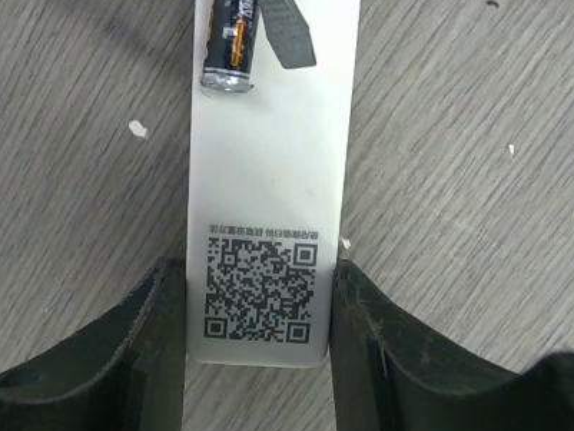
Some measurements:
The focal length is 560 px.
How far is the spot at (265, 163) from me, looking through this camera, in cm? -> ~12.5 cm.
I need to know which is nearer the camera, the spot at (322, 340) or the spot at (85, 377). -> The spot at (85, 377).
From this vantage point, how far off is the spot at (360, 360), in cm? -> ~9.0 cm.
